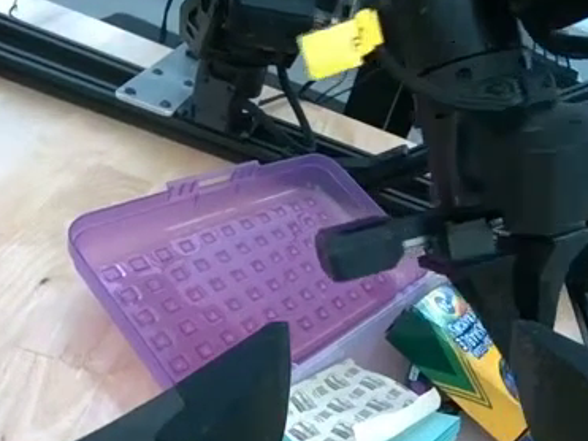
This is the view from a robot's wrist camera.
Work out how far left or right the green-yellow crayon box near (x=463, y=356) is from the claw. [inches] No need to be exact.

right 2 in

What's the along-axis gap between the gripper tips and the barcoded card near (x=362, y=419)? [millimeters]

roughly 116 mm

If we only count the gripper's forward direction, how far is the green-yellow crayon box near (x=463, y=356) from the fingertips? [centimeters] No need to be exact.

roughly 17 cm

